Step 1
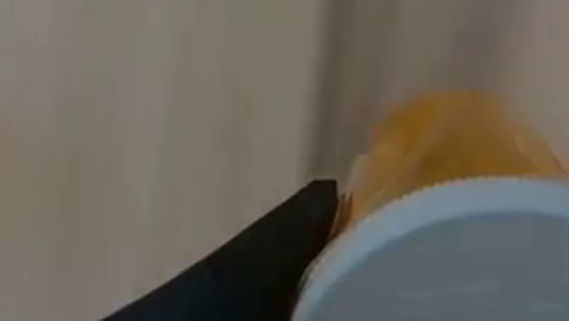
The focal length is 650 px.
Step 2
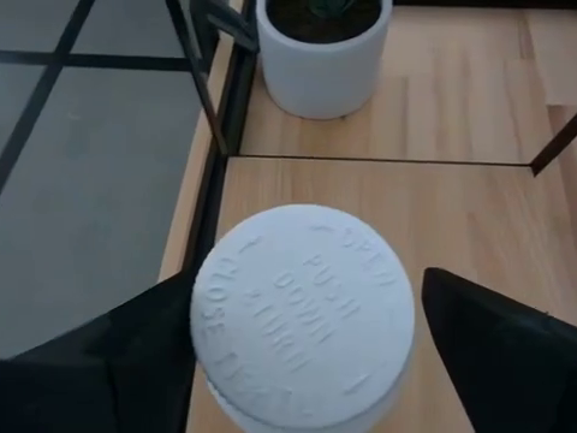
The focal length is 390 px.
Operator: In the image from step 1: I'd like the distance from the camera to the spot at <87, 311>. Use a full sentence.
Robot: The camera is separated from the spot at <87, 311> by 22.5 centimetres.
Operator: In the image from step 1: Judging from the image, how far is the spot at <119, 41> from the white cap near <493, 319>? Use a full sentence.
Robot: The 3D distance between the spot at <119, 41> and the white cap near <493, 319> comes to 17.6 centimetres.
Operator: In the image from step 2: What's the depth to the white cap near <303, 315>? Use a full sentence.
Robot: The white cap near <303, 315> appears at a camera distance of 8.4 centimetres.
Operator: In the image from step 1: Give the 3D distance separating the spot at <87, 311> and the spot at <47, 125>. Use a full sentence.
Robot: Taking depth into account, the spot at <87, 311> and the spot at <47, 125> are 6.1 centimetres apart.
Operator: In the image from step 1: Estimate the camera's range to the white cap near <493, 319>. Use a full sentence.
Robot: The distance from the camera to the white cap near <493, 319> is 6.5 centimetres.
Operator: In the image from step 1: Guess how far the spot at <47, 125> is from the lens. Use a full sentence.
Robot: The distance from the camera to the spot at <47, 125> is 22.5 centimetres.
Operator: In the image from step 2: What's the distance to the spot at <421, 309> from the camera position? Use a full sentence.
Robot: Along the camera's viewing axis, the spot at <421, 309> is 20.7 centimetres out.
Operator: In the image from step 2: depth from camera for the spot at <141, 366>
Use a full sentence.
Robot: In camera coordinates, the spot at <141, 366> has a depth of 6.5 centimetres.
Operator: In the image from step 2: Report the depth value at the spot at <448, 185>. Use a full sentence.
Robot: Relative to the camera, the spot at <448, 185> sits at a depth of 23.8 centimetres.
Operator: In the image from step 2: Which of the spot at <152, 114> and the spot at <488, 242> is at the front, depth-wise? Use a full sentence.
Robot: Looking at the spot at <152, 114> and the spot at <488, 242>, what sits nearer the lens is the spot at <488, 242>.
